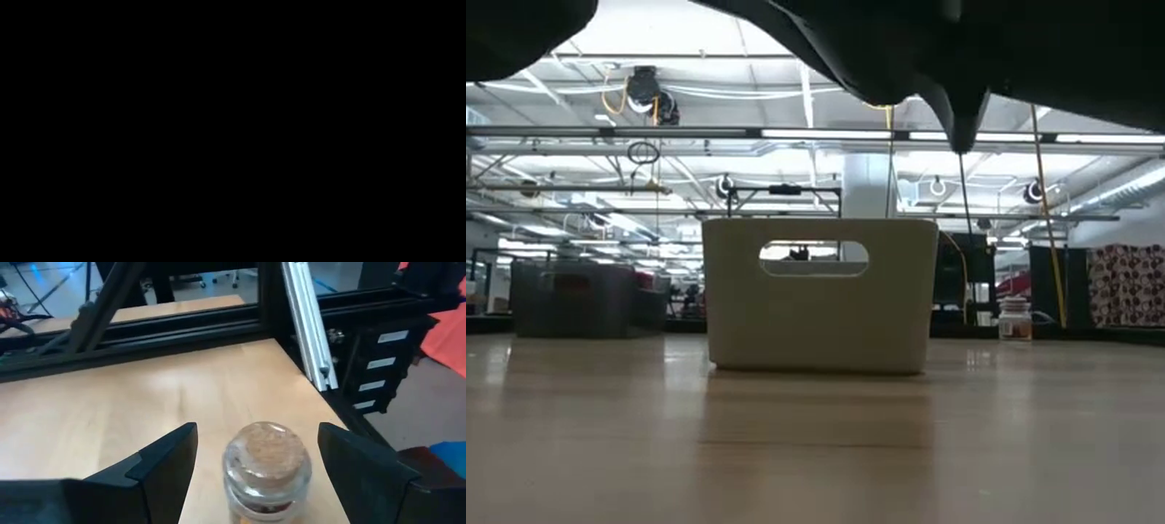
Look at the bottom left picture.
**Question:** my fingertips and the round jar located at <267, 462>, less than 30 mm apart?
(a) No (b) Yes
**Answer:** (b) Yes

